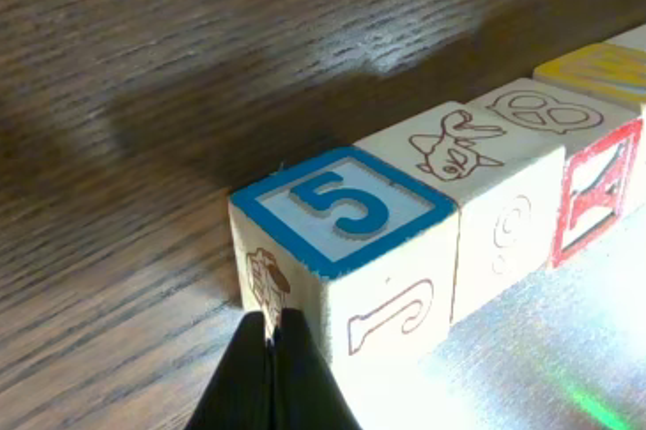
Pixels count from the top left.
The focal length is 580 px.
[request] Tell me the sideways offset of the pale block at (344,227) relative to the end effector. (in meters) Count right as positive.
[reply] 0.012
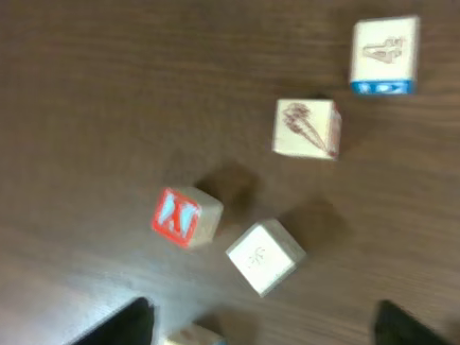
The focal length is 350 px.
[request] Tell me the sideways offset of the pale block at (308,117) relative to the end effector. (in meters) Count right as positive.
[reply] 0.025
